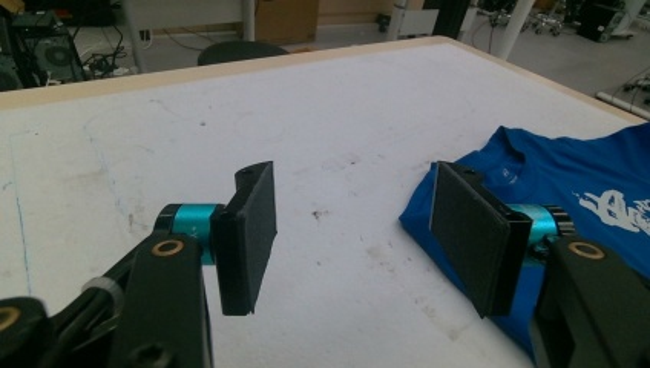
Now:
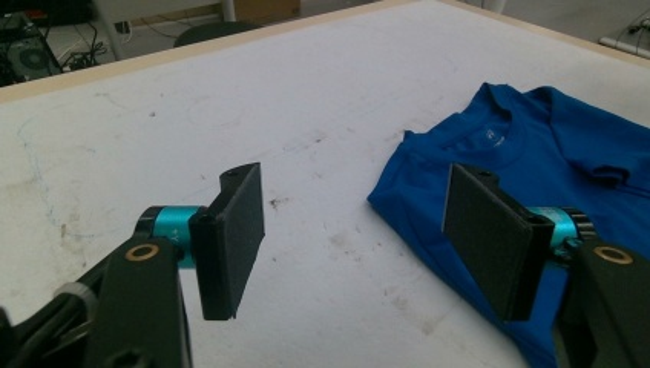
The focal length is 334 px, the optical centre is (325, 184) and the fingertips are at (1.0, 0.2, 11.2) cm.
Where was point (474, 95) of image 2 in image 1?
[491, 136]
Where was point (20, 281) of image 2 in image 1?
[97, 259]
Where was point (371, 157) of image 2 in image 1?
[401, 182]
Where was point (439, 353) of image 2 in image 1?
[463, 356]
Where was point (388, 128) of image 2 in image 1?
[415, 158]
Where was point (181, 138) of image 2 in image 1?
[230, 148]
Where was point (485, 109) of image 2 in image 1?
[500, 150]
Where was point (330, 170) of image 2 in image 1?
[364, 190]
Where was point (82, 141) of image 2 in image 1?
[141, 142]
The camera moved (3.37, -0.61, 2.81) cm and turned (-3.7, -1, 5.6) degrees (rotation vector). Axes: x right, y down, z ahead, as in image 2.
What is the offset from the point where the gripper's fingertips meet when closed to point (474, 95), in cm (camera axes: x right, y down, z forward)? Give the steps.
Match in image 1: (491, 136)
Lens distortion: small
Corrected for the turn = (491, 136) rotated by (3.7, 1, -5.6) degrees = (494, 97)
Disparity in x = 494 − 474 = 20 px
Pixels from centre = 494 − 325 = 169 px
Depth = (focal length × move right − pixels from centre × move ahead) ÷ disparity = (334 × 3.37 − 169 × 2.81) ÷ 20 = (1125.58 − 474.89) ÷ 20 = 650.69 ÷ 20 = 32.5 cm
Right of the camera ≈ 14.7 cm
Down from the camera ≈ -8.6 cm
Offset = (right, down, depth) − fingertips = (14.7, -8.6, 32.5) − (1.0, 0.2, 11.2) = (13.7, -8.8, 21.3) cm
Would closing now pinch that exact spot? no
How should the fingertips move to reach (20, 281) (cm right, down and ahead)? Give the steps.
Match in image 1: (97, 259)
Lens distortion: small
Corrected for the turn = (97, 259) rotated by (3.7, 1, -5.6) degrees = (116, 257)
Disparity in x = 116 − 20 = 96 px
Pixels from centre = 116 − 325 = -209 px
Depth = (focal length × move right − pixels from centre × move ahead) ÷ disparity = (334 × 3.37 − (-209) × 2.81) ÷ 96 = (1125.58 − (-587.29)) ÷ 96 = 1712.87 ÷ 96 = 17.8 cm
Right of the camera ≈ -16.4 cm
Down from the camera ≈ 5.3 cm
Offset = (right, down, depth) − fingertips = (-16.4, 5.3, 17.8) − (1.0, 0.2, 11.2) = (-17.4, 5.1, 6.6) cm
Would closing now pinch that exact spot? no
